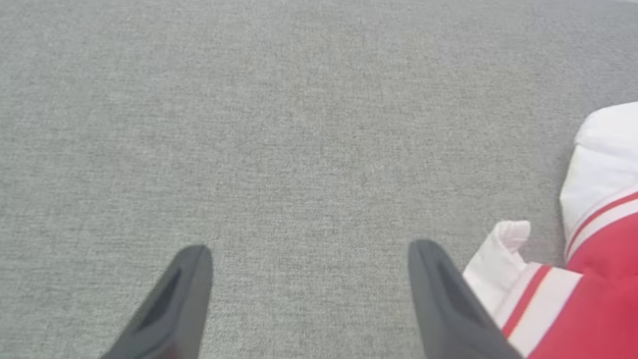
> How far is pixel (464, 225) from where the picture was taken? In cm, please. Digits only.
23.7
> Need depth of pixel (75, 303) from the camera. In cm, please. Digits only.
20.1
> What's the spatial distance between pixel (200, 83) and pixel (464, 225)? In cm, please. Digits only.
17.1
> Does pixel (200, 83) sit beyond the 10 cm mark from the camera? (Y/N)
Y
